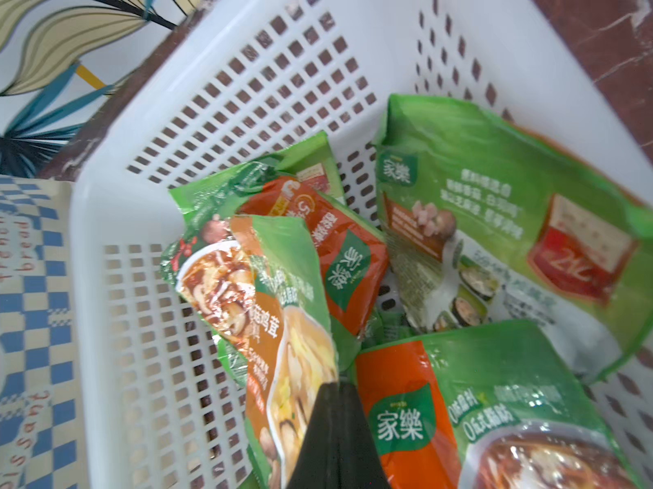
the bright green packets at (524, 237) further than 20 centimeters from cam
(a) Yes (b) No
(b)
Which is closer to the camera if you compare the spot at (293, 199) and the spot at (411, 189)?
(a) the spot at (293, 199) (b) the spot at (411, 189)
(b)
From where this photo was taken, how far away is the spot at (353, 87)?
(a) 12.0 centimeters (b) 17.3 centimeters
(b)
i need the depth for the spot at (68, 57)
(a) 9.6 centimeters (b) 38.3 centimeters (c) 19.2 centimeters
(b)
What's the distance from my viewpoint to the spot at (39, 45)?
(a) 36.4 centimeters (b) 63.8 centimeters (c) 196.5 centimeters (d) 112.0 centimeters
(a)
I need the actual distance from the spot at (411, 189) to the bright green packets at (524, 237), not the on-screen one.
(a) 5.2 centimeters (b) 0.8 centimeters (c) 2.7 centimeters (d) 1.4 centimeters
(a)
